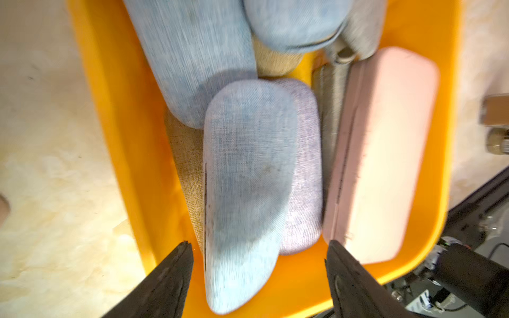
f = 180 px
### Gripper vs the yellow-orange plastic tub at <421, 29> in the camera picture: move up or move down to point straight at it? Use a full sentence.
The gripper, to aim squarely at the yellow-orange plastic tub at <421, 29>, must move in the image up.

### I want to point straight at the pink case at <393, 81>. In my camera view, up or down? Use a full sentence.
To line up on the pink case at <393, 81>, the camera view shows the gripper should go up.

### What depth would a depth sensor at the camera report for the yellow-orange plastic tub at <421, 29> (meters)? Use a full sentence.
The z-distance from the camera to the yellow-orange plastic tub at <421, 29> is 0.158m.

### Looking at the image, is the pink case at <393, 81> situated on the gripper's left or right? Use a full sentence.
To center on the pink case at <393, 81>, the arm must translate right.

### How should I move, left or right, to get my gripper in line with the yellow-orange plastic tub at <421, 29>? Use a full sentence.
With the gripper as reference, the yellow-orange plastic tub at <421, 29> sits to the right.

